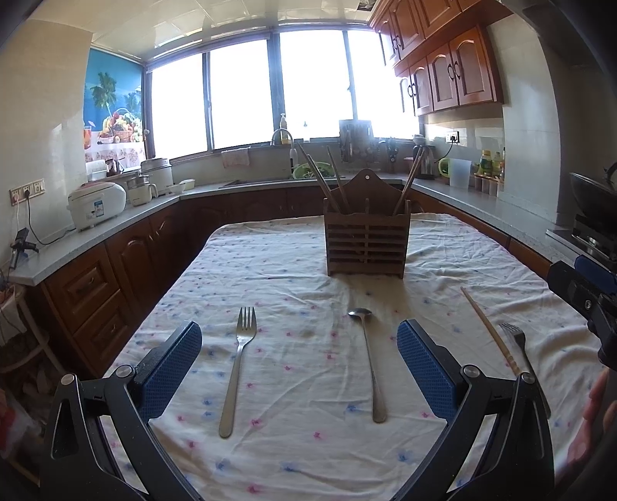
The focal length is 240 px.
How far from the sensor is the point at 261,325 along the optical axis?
12.46 inches

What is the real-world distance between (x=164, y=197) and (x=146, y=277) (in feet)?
2.182

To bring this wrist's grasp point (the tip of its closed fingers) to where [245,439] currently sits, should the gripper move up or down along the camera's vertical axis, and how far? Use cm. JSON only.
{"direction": "down", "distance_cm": 13.3}

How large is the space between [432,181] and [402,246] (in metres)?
1.147

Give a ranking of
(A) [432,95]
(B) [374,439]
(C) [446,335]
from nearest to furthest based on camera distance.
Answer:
(B) [374,439], (C) [446,335], (A) [432,95]

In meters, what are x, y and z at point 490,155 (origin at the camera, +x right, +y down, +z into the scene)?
(1.133, -0.571, 0.953)

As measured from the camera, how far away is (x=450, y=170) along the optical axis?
981 millimetres

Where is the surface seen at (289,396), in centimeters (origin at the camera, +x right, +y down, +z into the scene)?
(-0.7, 14.4, 20.8)

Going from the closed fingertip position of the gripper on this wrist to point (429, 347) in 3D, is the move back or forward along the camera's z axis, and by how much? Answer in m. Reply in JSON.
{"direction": "back", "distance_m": 0.052}

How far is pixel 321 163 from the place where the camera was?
5.427 feet

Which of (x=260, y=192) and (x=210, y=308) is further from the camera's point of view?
(x=260, y=192)

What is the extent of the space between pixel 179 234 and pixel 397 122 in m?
2.026

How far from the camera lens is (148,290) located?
1.075 m

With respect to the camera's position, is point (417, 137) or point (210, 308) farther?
point (417, 137)

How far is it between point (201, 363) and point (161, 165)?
71.02 inches

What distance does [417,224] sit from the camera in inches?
25.37

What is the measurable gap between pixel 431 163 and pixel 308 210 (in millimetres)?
884

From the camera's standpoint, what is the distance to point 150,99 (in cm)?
171.3

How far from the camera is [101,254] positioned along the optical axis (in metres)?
0.753

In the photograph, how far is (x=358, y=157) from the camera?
1.628m

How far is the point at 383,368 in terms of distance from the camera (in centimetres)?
22.9

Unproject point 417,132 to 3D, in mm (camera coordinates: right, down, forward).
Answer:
(1125, -1119, 1799)

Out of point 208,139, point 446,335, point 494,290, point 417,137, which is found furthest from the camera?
point 208,139

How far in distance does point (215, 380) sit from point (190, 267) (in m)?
0.337

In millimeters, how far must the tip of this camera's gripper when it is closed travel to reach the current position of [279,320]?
205

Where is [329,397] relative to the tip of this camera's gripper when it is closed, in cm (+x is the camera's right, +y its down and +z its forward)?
(3.3, 10.9, 7.3)

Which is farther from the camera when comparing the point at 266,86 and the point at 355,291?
the point at 266,86
